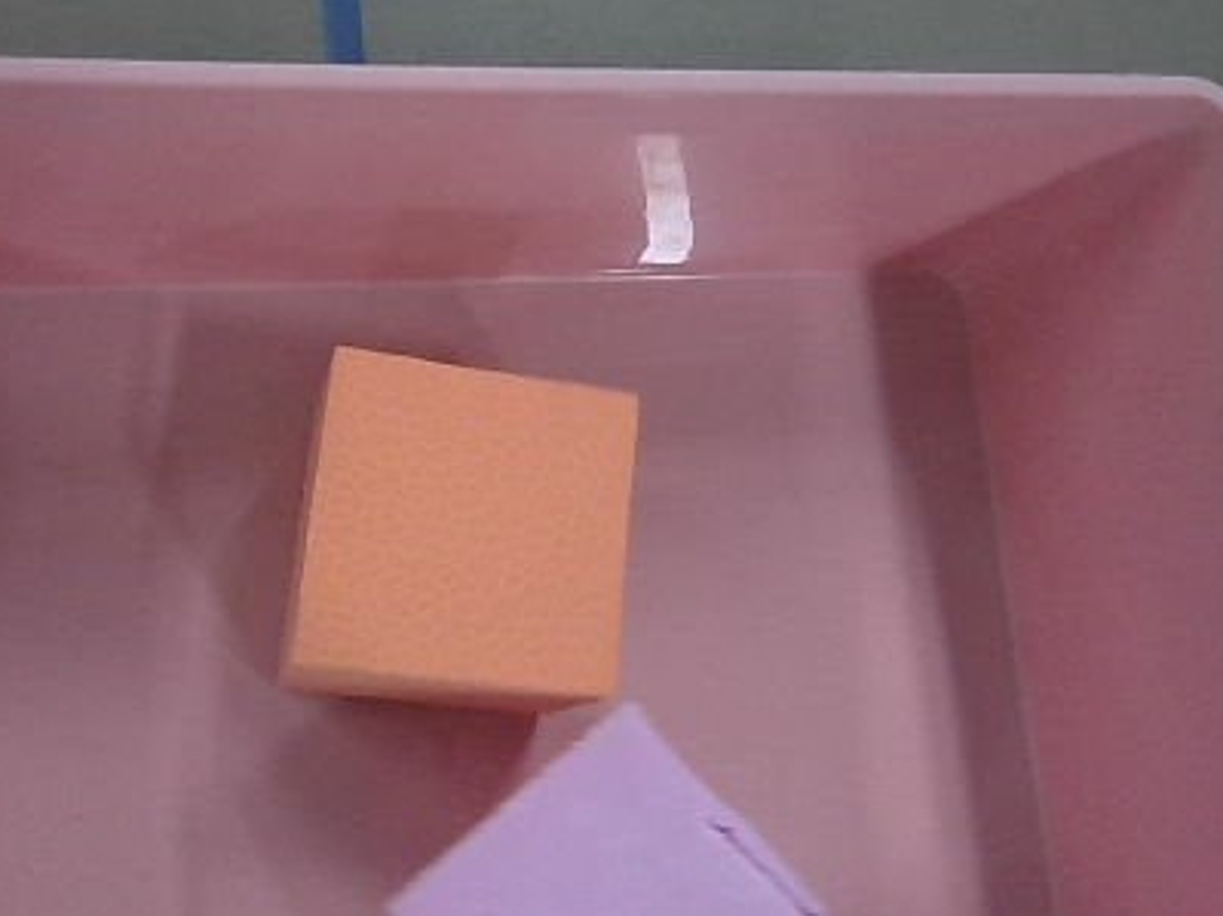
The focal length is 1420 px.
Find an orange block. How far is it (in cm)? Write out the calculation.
Pixel: (470, 491)
Opposite edges: (446, 700), (493, 372)
Size in the image = √((493 − 446)² + (700 − 372)²) = 331 px
Real size ≈ 6.4 cm
Depth = focal length × real size / size in the image = 1420 × 6.4 / 331 = 27.5 cm
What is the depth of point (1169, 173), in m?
0.309
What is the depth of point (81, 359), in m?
0.320
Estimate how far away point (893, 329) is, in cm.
37.0
